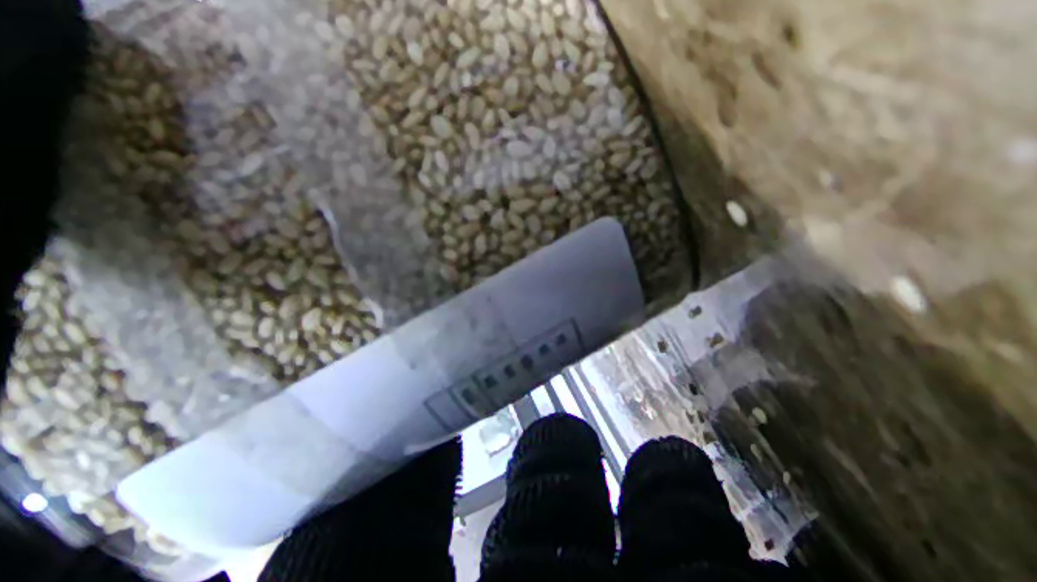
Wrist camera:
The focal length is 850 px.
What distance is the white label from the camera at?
3.5 inches

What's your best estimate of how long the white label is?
2.3 inches

